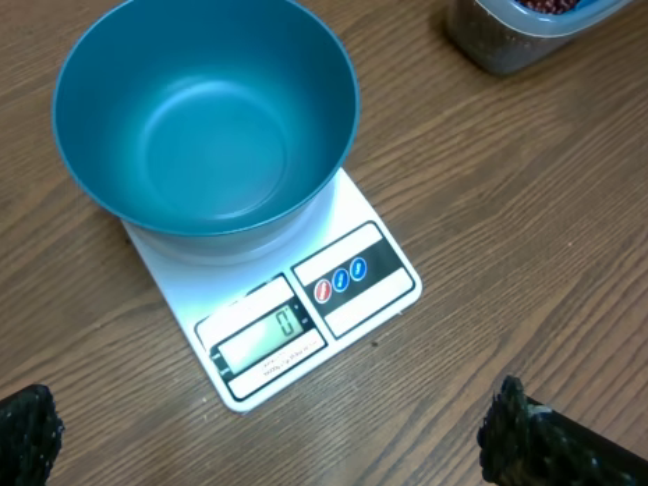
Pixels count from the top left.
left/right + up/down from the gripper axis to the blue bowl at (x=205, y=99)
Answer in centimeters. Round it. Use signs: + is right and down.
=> -5, -3
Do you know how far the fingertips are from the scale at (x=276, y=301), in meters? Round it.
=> 0.20
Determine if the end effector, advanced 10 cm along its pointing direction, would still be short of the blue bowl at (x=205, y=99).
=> Yes
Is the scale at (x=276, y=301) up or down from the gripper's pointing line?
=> down
